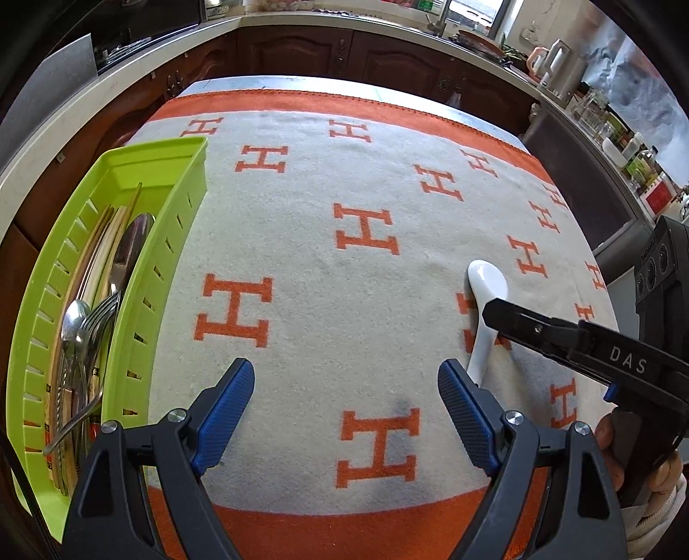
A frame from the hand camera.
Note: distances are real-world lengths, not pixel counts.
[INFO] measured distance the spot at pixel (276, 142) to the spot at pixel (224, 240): 12.8 cm
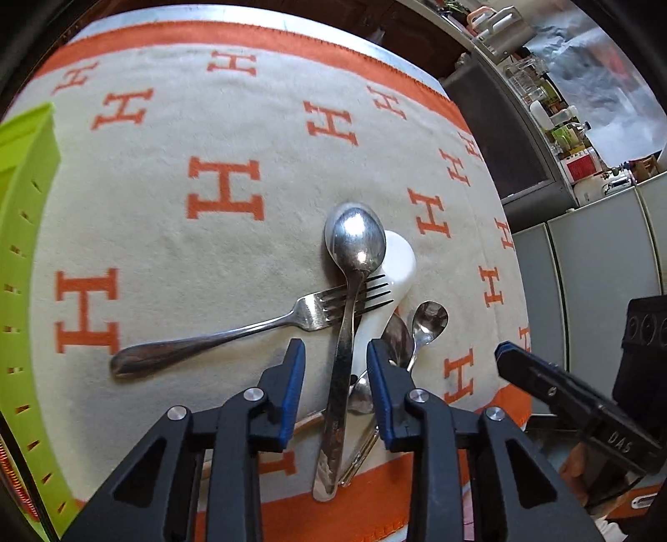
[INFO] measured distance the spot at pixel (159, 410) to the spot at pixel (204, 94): 21.4 cm
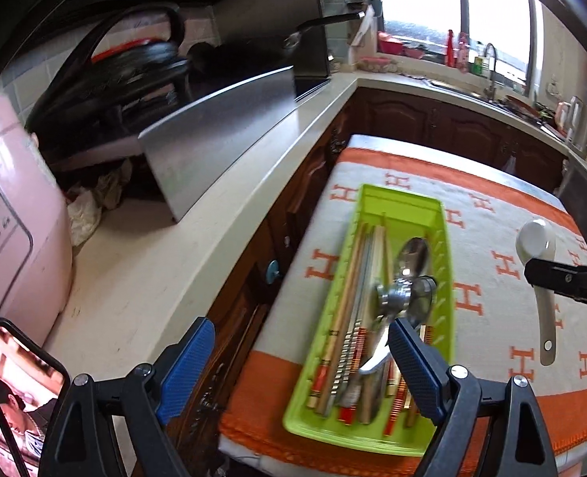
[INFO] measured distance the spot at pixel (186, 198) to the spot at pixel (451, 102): 99.9 cm
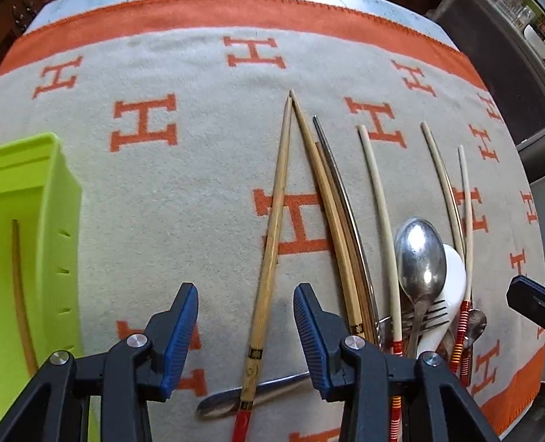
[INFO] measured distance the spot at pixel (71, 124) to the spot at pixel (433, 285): 27.1 cm
